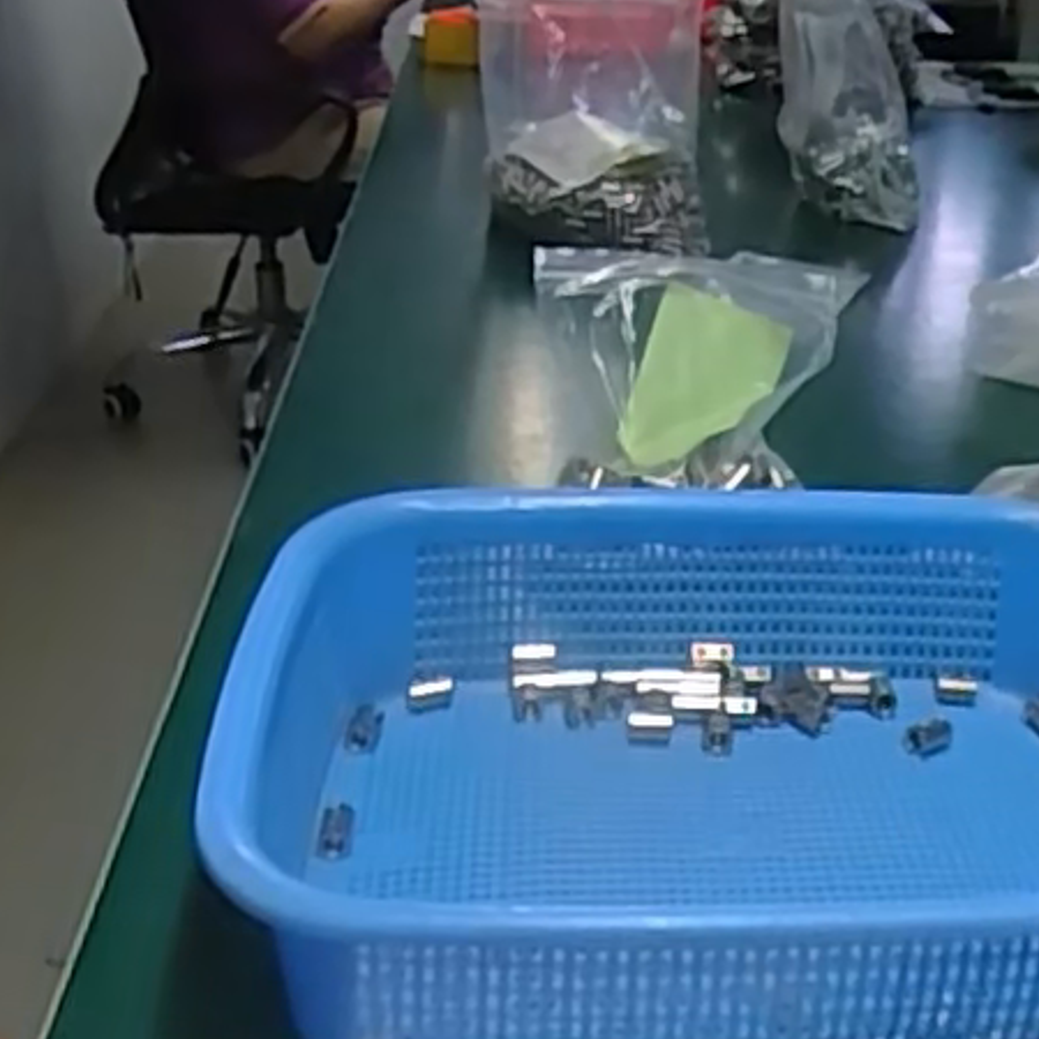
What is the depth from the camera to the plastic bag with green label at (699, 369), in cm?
64.4
